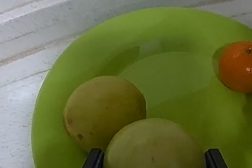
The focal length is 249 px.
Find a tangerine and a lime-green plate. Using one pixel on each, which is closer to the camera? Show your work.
Tangerine: at (243, 66), depth ~ 17.5 cm
Lime-green plate: at (181, 76), depth ~ 20.2 cm
Compare the depths: 17.5 < 20.2
Closer to the camera: tangerine
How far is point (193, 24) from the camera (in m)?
0.22
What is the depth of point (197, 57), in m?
0.21
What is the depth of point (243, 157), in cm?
16.7
